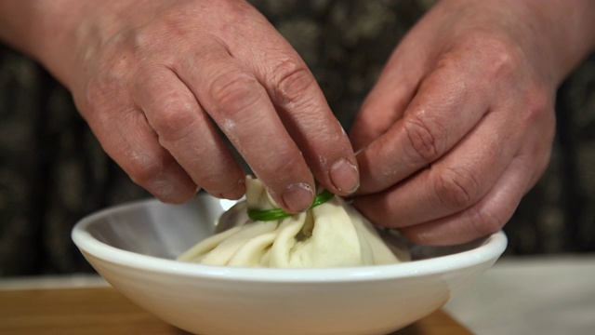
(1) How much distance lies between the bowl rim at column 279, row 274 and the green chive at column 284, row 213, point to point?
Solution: My estimate is 8.9 centimeters.
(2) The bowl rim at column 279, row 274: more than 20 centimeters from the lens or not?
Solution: Yes
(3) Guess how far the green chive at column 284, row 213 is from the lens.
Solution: Maybe 42.6 centimeters.
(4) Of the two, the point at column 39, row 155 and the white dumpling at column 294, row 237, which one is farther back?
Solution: The point at column 39, row 155 lies farther out.
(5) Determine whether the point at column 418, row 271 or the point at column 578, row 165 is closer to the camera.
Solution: The point at column 418, row 271 is closer to the camera.
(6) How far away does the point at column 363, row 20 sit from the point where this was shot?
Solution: It's 59.5 centimeters away.
